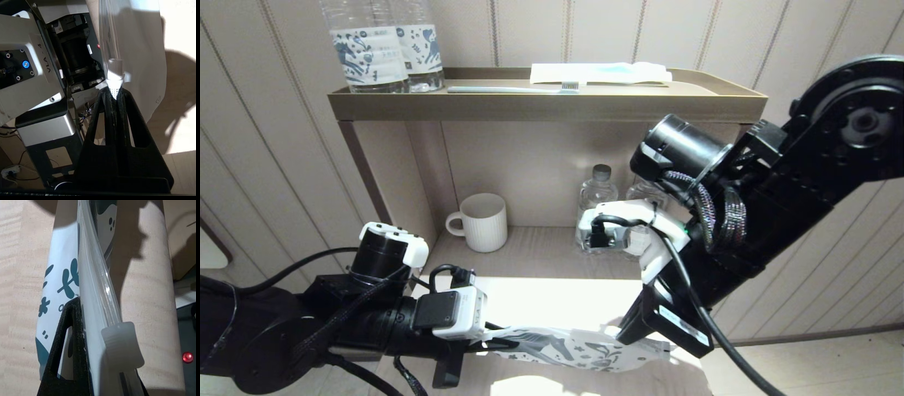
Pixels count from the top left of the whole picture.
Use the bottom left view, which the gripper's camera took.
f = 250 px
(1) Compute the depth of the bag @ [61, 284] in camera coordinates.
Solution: I'd say 13.5 cm.
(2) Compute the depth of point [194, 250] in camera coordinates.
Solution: I'd say 108.2 cm.
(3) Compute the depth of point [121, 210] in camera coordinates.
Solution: I'd say 22.0 cm.
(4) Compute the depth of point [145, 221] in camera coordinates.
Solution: I'd say 21.6 cm.
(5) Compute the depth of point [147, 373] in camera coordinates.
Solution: I'd say 16.6 cm.
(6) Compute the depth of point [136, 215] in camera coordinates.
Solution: I'd say 21.8 cm.
